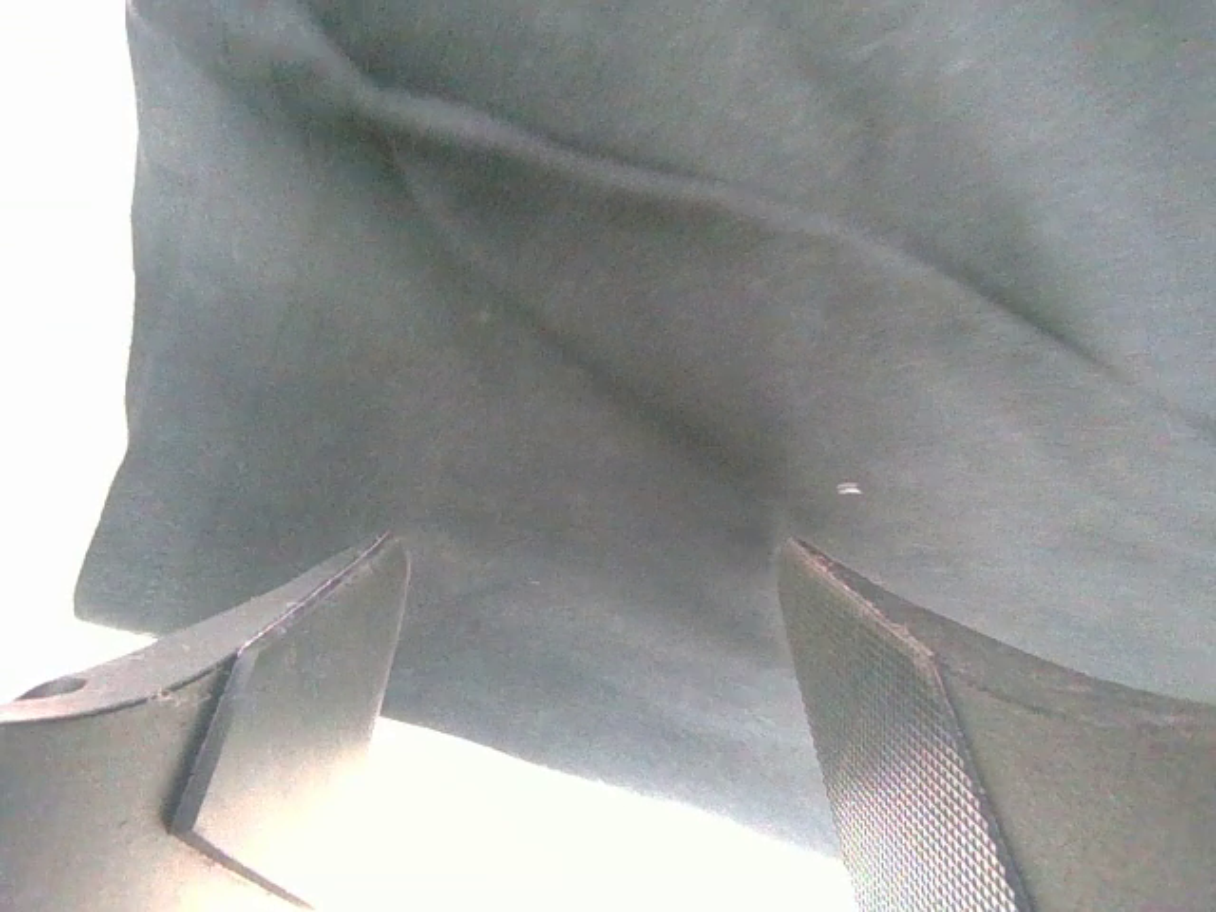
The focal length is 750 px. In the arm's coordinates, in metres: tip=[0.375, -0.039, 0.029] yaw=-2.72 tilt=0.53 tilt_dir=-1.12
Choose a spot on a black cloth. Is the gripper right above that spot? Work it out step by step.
Black cloth: at (572, 293)
Going straight down, the gripper lands at: (586, 544)
Error right in the image ≈ -0.003 m
Error up in the image ≈ 0.050 m
Image right, in the arm's axes = (cos(yaw), sin(yaw)) = (cos(-2.72), sin(-2.72)) = (-0.912, -0.409)
Image up, in the arm's axes = (-sin(yaw), cos(yaw)) = (0.409, -0.912)
Move = error right · image right + error up · image up = -0.003 · (-0.912, -0.409) + 0.050 · (0.409, -0.912) = (0.023, -0.044) m
New position = tip + move = (0.375, -0.039) + (0.023, -0.044) = (0.398, -0.083) m
Length of the move = √(0.023² + (-0.044)²) = 0.050 m
Lined up (within 0.02 m)? 0.050 ≥ 0.02, so no
